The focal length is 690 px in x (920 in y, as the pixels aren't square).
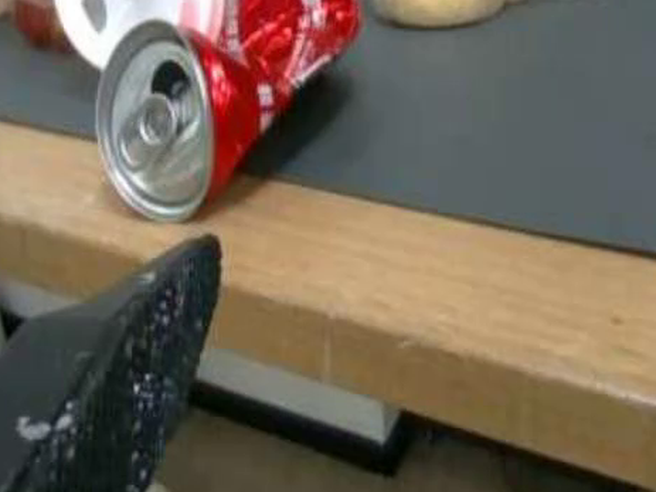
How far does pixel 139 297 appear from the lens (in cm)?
10.2

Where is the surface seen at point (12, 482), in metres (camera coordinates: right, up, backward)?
(-0.031, -0.018, -0.074)

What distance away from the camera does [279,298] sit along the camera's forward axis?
0.205 m

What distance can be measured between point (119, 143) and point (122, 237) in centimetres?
2.6

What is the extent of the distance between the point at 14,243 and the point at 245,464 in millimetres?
1011

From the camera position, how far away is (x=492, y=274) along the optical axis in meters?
0.200

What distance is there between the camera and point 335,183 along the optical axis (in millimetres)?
251

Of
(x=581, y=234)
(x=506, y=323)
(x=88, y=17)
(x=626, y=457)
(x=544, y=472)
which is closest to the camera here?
(x=626, y=457)

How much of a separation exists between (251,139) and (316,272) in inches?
1.83

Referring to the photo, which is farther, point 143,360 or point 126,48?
point 126,48

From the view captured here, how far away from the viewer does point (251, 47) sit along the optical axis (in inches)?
12.42

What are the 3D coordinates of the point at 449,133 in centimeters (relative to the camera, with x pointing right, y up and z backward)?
(5.1, 3.4, -27.7)

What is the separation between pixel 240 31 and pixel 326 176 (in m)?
0.092

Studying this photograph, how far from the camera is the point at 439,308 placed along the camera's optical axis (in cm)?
19.0

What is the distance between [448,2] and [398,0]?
29mm

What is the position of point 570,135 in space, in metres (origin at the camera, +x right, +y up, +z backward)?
(0.099, 0.033, -0.266)

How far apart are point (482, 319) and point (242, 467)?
43.17 inches

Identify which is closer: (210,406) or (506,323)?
(506,323)

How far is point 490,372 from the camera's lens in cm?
17.3

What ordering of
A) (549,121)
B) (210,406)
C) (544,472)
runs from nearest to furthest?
(549,121) < (544,472) < (210,406)

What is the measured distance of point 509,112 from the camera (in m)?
0.290

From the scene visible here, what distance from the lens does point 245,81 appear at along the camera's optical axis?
9.26 inches

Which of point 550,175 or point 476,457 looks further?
point 476,457
